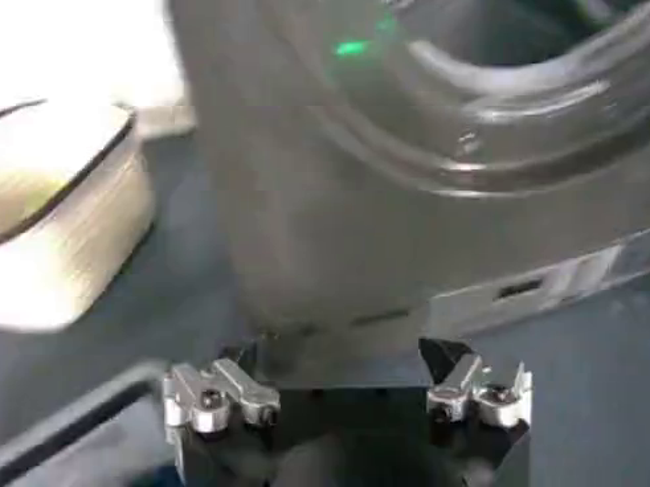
Quick one: depth of the spot at pixel (121, 336)?
A: 32.2 cm B: 71.0 cm C: 47.8 cm D: 21.7 cm
Answer: B
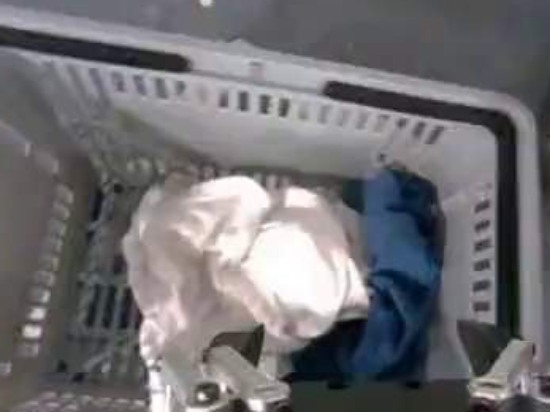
Quick one: depth of the grey laundry basket located at (232, 76)?
A: 39.4 cm B: 24.1 cm
Answer: A
